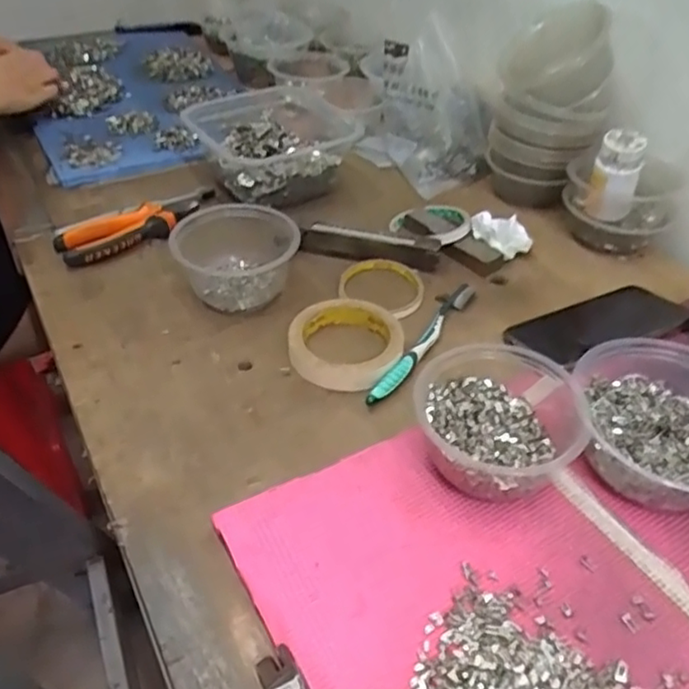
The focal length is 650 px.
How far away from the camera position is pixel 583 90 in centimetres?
66.3

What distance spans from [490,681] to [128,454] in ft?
0.964

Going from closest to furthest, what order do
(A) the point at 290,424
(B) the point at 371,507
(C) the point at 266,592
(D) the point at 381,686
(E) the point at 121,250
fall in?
(D) the point at 381,686, (C) the point at 266,592, (B) the point at 371,507, (A) the point at 290,424, (E) the point at 121,250

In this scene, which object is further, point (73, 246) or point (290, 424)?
point (73, 246)

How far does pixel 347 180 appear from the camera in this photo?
2.527 feet

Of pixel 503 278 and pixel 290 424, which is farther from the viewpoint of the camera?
pixel 503 278

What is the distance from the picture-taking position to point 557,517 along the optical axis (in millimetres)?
440

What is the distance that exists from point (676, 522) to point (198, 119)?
2.164 feet

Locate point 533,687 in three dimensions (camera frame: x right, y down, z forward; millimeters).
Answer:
(103, 187, 354)

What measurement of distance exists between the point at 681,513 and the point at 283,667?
0.281 metres

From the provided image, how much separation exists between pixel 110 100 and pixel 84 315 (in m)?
0.475

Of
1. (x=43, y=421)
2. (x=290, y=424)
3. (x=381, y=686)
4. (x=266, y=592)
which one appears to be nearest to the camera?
(x=381, y=686)

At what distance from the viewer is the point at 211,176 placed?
0.752 metres

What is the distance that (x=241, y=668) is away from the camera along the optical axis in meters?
0.371

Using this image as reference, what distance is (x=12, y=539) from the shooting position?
88.8cm

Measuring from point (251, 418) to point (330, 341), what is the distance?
113mm

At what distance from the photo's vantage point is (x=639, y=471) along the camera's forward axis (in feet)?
1.360

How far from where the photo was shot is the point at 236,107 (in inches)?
31.61

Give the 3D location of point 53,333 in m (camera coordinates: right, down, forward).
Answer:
(-0.259, -0.010, 0.576)

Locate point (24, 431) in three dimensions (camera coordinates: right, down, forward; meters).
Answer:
(-0.561, 0.152, 1.137)

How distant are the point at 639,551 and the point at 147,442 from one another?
0.353m

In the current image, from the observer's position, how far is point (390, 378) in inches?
20.96

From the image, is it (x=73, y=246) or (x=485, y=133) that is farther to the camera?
(x=485, y=133)
